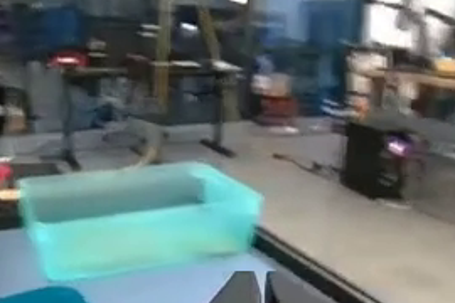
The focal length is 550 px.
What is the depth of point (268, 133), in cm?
526.7
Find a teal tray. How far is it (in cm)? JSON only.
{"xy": [115, 221], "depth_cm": 56.6}
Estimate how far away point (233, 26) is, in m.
4.872
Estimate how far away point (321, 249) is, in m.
2.822
